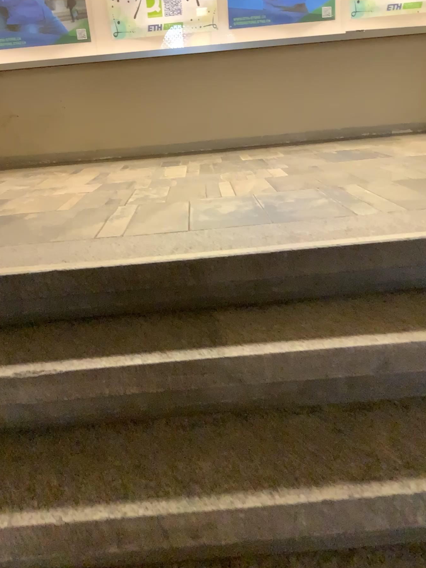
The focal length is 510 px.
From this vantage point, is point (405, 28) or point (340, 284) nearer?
point (340, 284)

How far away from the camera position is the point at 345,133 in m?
4.31

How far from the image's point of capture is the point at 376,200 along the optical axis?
6.09 feet

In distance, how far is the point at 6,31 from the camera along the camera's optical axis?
3.96m

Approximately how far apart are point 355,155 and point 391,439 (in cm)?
242

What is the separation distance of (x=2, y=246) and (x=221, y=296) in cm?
79

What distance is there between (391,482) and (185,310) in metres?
0.69

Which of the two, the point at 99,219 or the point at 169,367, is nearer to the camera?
the point at 169,367

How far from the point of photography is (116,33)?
13.1 ft

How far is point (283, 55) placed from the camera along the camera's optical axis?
4.14 metres

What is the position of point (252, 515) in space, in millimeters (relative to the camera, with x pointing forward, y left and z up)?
(959, -75, -437)

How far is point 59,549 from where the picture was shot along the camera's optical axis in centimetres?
102

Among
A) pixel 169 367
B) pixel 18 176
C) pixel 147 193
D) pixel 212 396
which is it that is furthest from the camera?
pixel 18 176

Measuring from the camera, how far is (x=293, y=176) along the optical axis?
2541mm

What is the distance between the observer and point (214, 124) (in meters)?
4.28

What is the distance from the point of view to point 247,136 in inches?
170

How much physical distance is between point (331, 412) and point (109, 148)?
360 cm

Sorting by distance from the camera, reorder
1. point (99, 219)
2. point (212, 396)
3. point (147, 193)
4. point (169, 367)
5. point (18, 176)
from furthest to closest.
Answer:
point (18, 176) → point (147, 193) → point (99, 219) → point (212, 396) → point (169, 367)

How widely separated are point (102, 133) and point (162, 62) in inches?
29.9

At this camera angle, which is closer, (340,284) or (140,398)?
(140,398)

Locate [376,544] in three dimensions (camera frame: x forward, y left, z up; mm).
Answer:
(1036, -333, -529)

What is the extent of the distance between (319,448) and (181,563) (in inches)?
14.7

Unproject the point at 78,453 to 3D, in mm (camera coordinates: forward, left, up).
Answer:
(1141, 304, -382)
